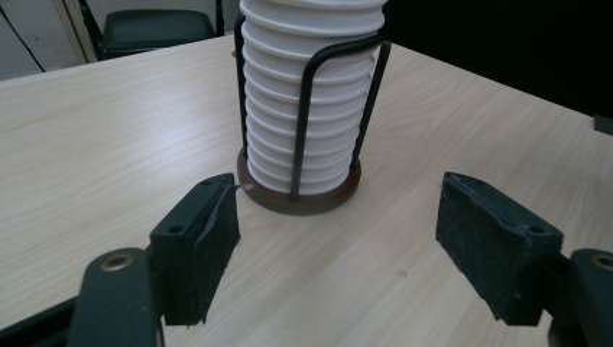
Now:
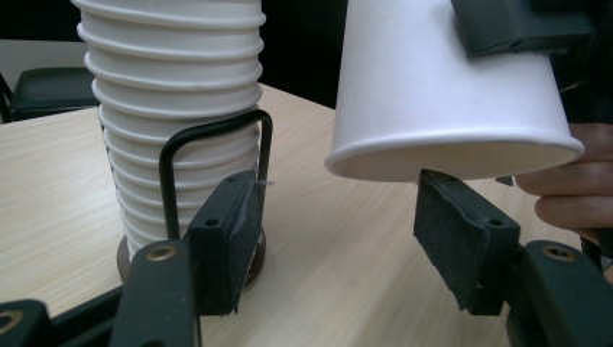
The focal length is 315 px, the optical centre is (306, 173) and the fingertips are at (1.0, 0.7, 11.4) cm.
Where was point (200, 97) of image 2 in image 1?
[342, 16]
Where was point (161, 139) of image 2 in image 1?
[304, 56]
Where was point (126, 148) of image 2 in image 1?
[268, 64]
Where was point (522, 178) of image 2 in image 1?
out of view
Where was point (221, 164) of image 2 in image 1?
[346, 83]
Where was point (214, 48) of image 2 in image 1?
out of view
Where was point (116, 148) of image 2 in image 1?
[257, 64]
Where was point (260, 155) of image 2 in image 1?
[373, 80]
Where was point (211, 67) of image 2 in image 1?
out of view
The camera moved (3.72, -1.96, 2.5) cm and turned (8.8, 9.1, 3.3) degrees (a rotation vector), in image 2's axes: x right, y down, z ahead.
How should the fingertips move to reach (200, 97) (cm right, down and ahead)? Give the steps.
Match in image 1: (342, 16)
Lens distortion: small
Without the rotation = (342, 16) rotated by (-8.8, -9.1, -3.3) degrees = (284, 73)
Disparity in x = 284 − 200 = 84 px
Pixels from centre = 284 − 306 = -22 px
Depth = (focal length × move right − pixels from centre × move ahead) / disparity = (315 × 3.72 − (-22) × 2.5) / 84 = (1171.8 − (-55)) / 84 = 1226.8 / 84 = 14.6 cm
Right of the camera = (x − centre x) × depth / focal length = (200 − 306) × 14.6 / 315 = -4.9 cm
Down from the camera = (y − centre y) × depth / focal length = (97 − 173) × 14.6 / 315 = -3.5 cm
Offset = (right, down, depth) − fingertips = (-4.9, -3.5, 14.6) − (1.0, 0.7, 11.4) = (-5.9, -4.2, 3.2) cm
Between the fingers? no
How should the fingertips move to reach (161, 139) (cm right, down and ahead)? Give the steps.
Match in image 1: (304, 56)
Lens distortion: small
Without the rotation = (304, 56) rotated by (-8.8, -9.1, -3.3) degrees = (249, 109)
Disparity in x = 249 − 161 = 88 px
Pixels from centre = 249 − 306 = -57 px
Depth = (focal length × move right − pixels from centre × move ahead) / disparity = (315 × 3.72 − (-57) × 2.5) / 88 = (1171.8 − (-142.5)) / 88 = 1314.3 / 88 = 14.9 cm
Right of the camera = (x − centre x) × depth / focal length = (161 − 306) × 14.9 / 315 = -6.9 cm
Down from the camera = (y − centre y) × depth / focal length = (139 − 173) × 14.9 / 315 = -1.6 cm
Offset = (right, down, depth) − fingertips = (-6.9, -1.6, 14.9) − (1.0, 0.7, 11.4) = (-7.9, -2.3, 3.5) cm
Between the fingers? no
